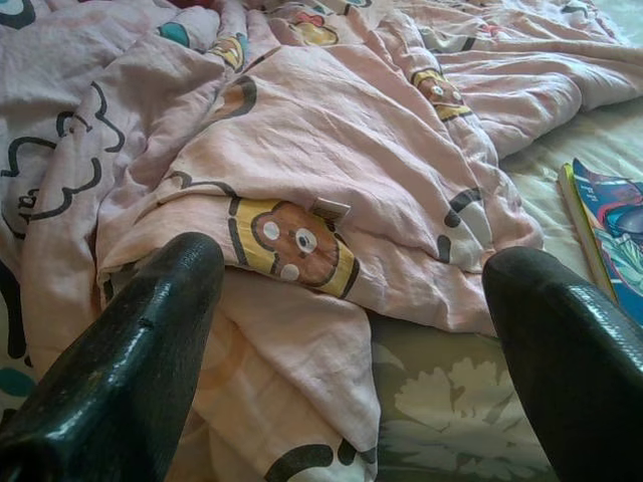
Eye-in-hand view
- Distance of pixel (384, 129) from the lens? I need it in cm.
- Pixel (384, 129) sits about 29.8 cm away.
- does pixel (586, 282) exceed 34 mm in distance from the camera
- Yep.
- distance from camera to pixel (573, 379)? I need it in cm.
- Its depth is about 6.7 cm.
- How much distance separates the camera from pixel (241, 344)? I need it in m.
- Somewhere near 0.208 m.
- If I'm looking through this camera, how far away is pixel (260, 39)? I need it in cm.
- Around 48.2 cm.
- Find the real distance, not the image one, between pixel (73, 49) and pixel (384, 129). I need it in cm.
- ~25.3 cm
